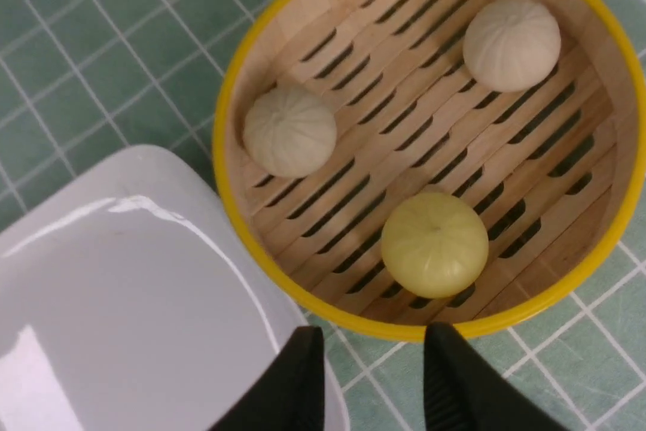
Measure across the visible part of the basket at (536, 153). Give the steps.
True size ≈ 21.7 cm
Opposite edges: (215, 170), (645, 170)
Size in pixels = 645 - 215 = 430 px
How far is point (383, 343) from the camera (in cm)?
32.1
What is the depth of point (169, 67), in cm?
38.7
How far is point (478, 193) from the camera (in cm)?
31.0
